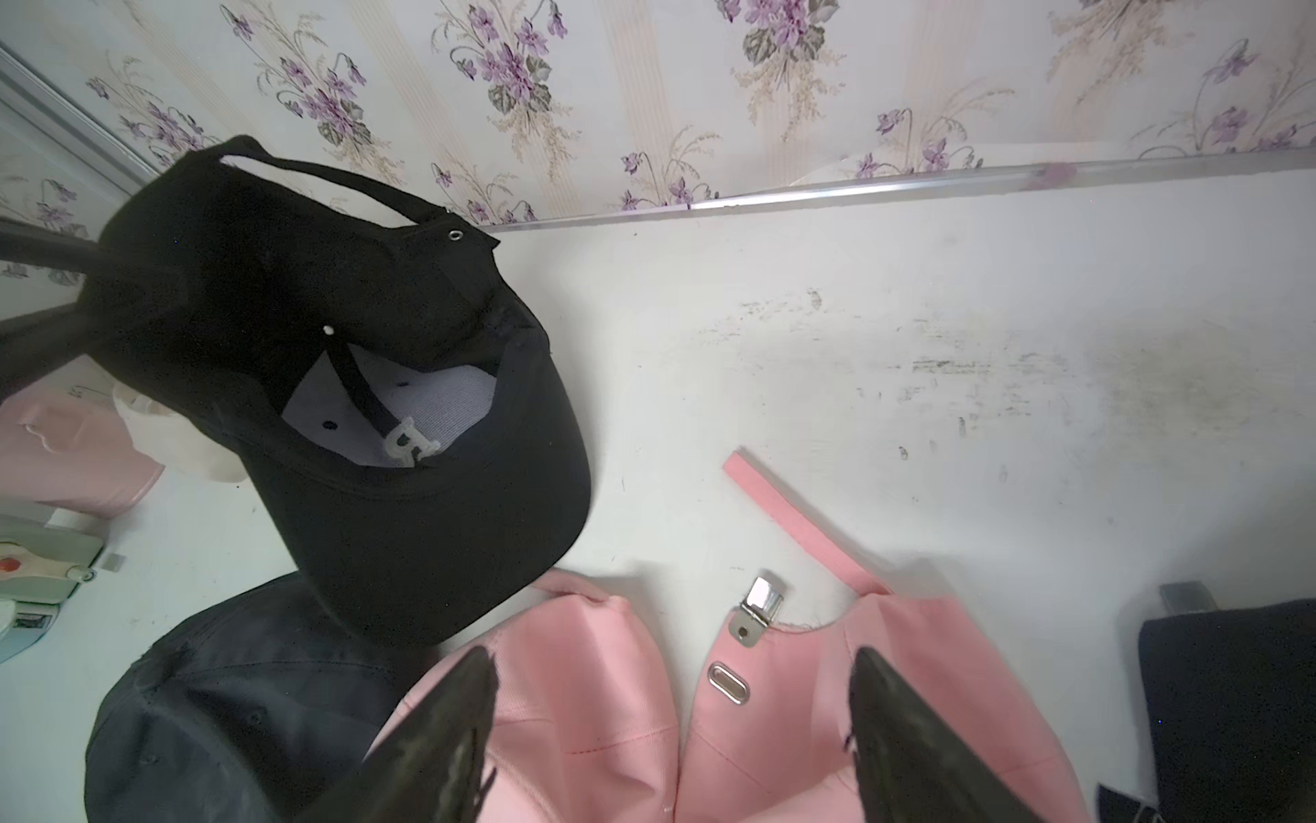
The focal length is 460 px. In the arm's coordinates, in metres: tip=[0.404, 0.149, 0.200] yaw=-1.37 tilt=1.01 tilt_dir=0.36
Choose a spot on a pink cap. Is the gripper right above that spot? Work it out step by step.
Pink cap: at (783, 747)
Where the gripper would land: (749, 687)
Error right in the picture ≈ 0.015 m
Error up in the picture ≈ -0.025 m
Picture right, in the arm's axes = (cos(yaw), sin(yaw)) = (cos(-1.37), sin(-1.37)) = (0.199, -0.980)
Picture up, in the arm's axes = (-sin(yaw), cos(yaw)) = (0.980, 0.199)
Move = error right × picture right + error up × picture up = 0.015 × (0.199, -0.980) + (-0.025) × (0.980, 0.199) = (-0.022, -0.020) m
New position = tip + move = (0.404, 0.149) + (-0.022, -0.020) = (0.382, 0.129) m
Distance to move = √((-0.022)² + (-0.020)²) = 0.030 m
Lined up (within 0.02 m)? 0.030 ≥ 0.02, so no
